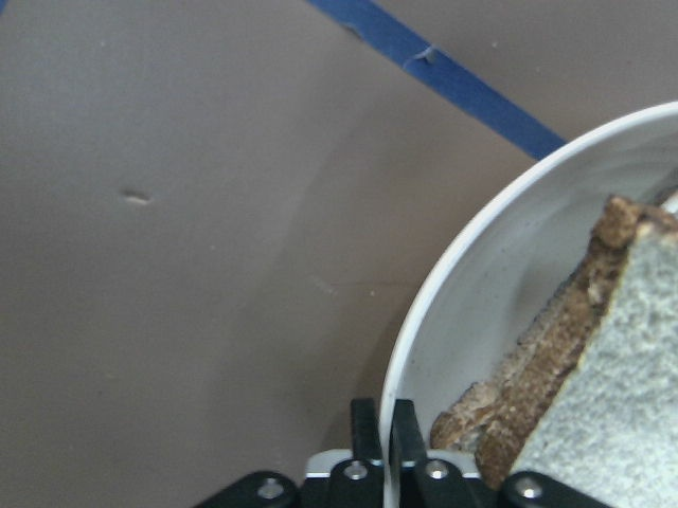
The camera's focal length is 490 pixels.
Range to point (x=161, y=420) in mm? Digits only.
=> 156
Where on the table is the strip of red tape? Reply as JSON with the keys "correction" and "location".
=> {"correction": "The strip of tape is blue, not red.", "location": "It runs diagonally across the top of the view, down to the rim of the dish."}
what is distance of point (x=433, y=197) to the camera
(Unit: mm) Digits only.
=> 153
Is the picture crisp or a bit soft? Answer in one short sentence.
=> It's a bit soft and grainy, though the main shapes are still clear.
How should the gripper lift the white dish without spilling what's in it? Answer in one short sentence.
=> Grip the rim firmly and lift slowly, keeping the dish level.
Give me the depth of the spot at (x=624, y=372). (Unit: mm) Digits only.
=> 136
